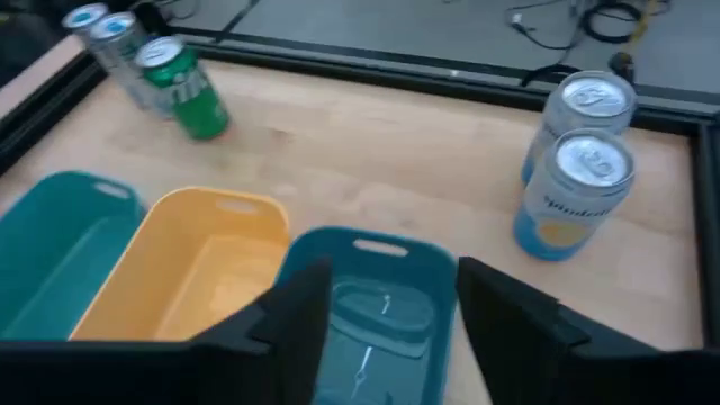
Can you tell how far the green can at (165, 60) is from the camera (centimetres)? 40.6 cm
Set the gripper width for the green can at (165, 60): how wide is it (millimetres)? 68 mm
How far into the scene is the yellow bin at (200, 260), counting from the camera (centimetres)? 40.2 cm
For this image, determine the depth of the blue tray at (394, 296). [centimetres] 34.7 cm
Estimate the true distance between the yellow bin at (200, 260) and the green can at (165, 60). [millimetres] 228 mm
